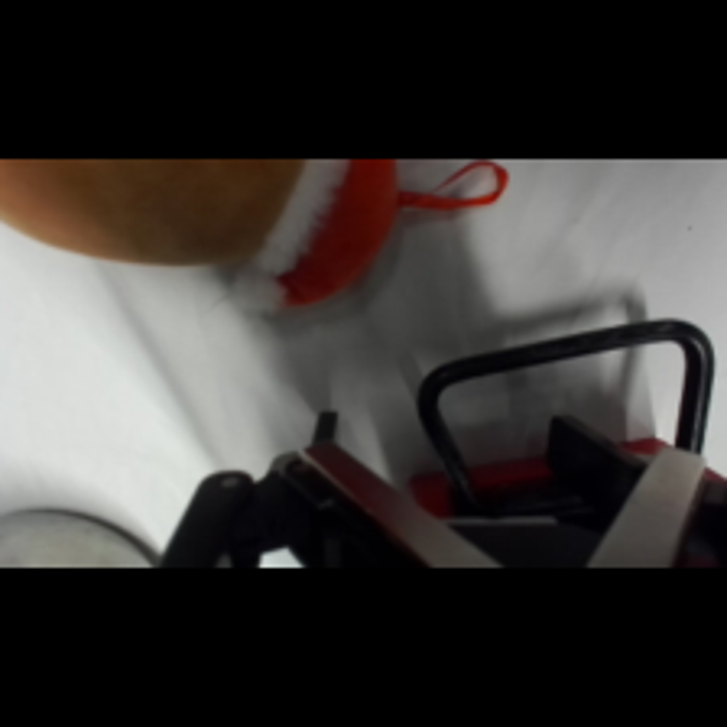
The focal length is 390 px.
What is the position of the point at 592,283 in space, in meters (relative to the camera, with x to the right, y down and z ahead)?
(0.093, -0.035, 0.161)

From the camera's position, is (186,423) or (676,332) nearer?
(676,332)

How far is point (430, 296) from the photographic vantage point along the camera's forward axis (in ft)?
0.531

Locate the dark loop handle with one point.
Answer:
(569, 407)

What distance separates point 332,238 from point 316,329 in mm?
43

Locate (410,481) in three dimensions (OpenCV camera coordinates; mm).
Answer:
(22, 55, 189)

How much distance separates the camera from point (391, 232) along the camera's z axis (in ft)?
0.501

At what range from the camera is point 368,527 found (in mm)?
84

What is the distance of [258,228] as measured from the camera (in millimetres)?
129

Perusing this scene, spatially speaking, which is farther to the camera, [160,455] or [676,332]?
[160,455]

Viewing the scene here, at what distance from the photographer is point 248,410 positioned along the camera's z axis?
18.0 cm

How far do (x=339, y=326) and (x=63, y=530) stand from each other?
148 mm

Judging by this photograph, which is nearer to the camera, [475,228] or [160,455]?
[475,228]

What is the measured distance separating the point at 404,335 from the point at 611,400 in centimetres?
9.9

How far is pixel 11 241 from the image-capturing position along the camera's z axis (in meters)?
0.154

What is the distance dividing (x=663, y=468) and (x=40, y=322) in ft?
0.740

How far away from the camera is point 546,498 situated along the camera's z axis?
15.4 cm

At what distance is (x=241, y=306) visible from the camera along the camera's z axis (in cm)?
16.3
